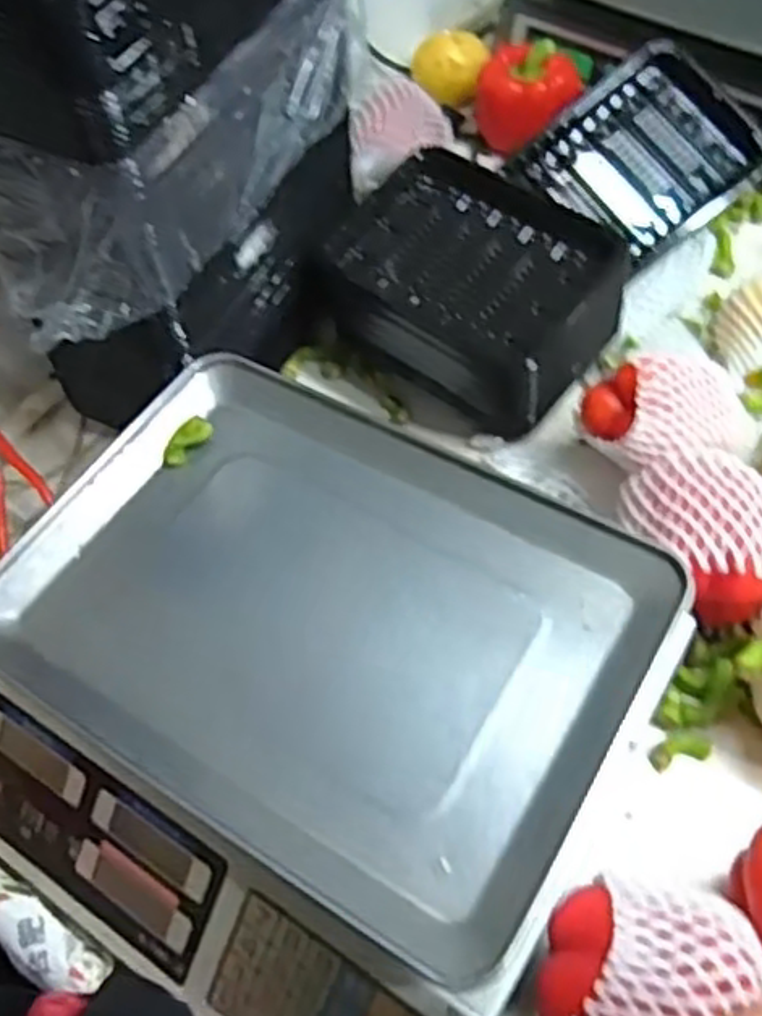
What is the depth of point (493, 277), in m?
0.671
